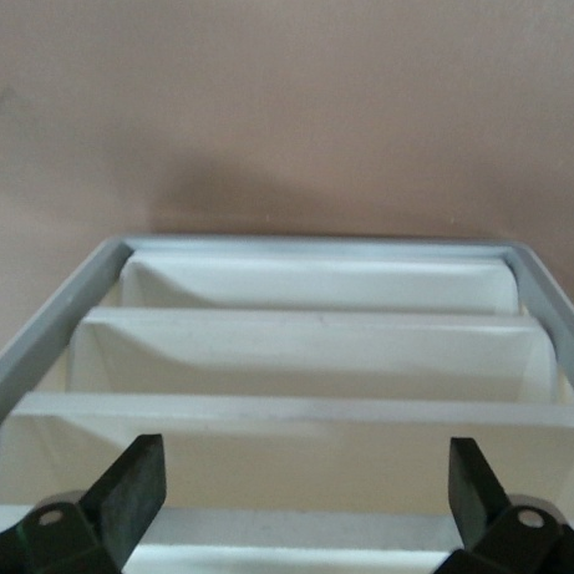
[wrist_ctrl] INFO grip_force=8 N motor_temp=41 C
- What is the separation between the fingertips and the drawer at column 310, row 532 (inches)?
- Around 0.9 inches to the drawer at column 310, row 532.
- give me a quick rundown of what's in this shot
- A wrist view looking over a grey-framed unit with a row of white compartments, against a plain brownish surface, with black gripper fingers at the bottom corners.
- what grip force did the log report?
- 8 N
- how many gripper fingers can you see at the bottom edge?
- two fingers
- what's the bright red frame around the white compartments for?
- The frame around the white compartments is grey, not red.
